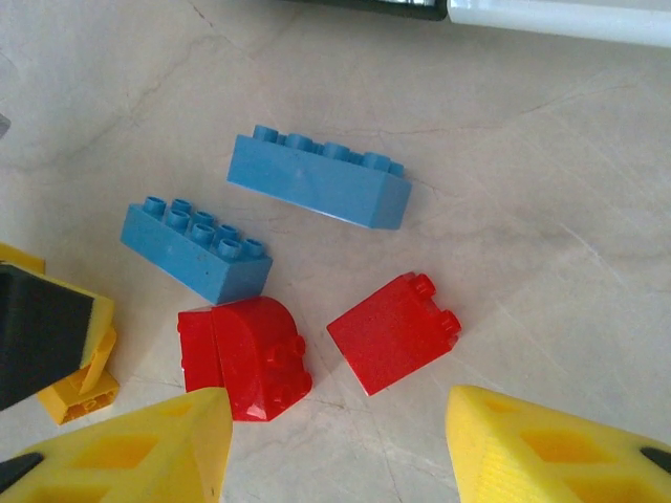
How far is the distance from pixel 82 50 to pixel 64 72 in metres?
0.021

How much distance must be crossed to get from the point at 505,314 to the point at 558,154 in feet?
0.191

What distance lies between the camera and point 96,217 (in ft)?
0.805

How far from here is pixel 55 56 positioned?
256 mm

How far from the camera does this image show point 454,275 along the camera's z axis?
15.5 centimetres

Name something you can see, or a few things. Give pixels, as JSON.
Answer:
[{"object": "white bin", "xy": [556, 16]}]

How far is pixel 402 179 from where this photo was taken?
0.149 metres

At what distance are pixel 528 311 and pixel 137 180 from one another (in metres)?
0.205

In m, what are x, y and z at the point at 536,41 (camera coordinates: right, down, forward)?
(0.070, -0.072, 0.139)

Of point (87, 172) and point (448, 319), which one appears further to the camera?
point (87, 172)

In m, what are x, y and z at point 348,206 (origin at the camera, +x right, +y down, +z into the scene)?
(0.006, -0.015, 0.139)

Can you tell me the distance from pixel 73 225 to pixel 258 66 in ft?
0.524

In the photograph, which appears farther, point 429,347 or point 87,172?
point 87,172

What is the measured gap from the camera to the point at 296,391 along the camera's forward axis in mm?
172

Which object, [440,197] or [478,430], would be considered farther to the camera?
[440,197]

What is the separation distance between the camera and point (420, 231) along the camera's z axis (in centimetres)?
16.0

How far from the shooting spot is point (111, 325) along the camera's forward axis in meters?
0.244

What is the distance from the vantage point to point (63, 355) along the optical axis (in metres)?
0.187
